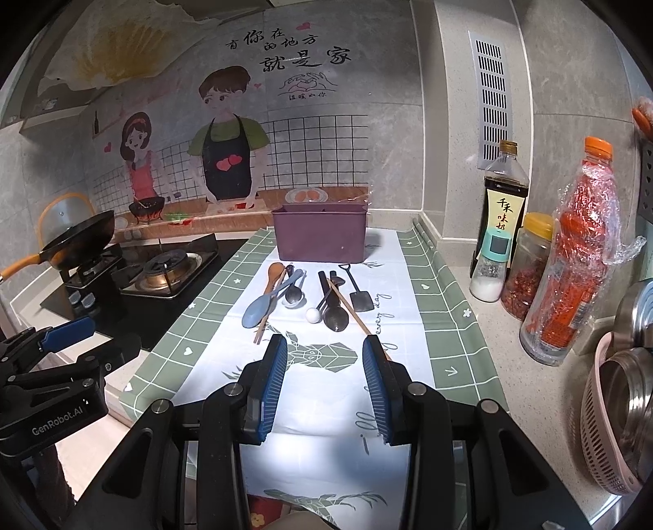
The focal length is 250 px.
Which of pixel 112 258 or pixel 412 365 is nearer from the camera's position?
pixel 412 365

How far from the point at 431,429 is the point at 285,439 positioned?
0.198 metres

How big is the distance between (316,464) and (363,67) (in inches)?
29.40

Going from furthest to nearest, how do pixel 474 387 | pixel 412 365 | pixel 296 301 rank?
pixel 296 301 > pixel 412 365 > pixel 474 387

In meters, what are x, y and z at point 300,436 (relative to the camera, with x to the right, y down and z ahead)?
(-0.025, 0.154, 0.207)

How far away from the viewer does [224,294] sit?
0.428 meters

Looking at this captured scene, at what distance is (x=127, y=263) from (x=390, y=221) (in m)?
0.796

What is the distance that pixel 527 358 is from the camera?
0.247m

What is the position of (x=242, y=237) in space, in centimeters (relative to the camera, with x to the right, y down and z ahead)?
(-23.3, -11.0, 67.1)

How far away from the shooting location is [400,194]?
620mm

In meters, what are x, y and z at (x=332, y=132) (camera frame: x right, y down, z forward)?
(0.016, -0.365, 0.560)

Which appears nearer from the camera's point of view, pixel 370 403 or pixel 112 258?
pixel 370 403

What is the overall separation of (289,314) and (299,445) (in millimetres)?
208

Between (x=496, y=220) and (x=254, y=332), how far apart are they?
0.430 meters

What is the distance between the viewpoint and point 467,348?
0.279m

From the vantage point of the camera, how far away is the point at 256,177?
64.6 centimetres

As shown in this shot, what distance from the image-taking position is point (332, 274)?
1.534 feet

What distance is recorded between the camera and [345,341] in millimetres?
319

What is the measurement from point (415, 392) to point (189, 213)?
85.2cm

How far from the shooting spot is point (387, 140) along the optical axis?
551 millimetres

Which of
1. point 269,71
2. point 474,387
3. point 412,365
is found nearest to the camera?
point 474,387

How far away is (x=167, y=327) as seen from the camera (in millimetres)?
347

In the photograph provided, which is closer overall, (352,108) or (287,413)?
(287,413)
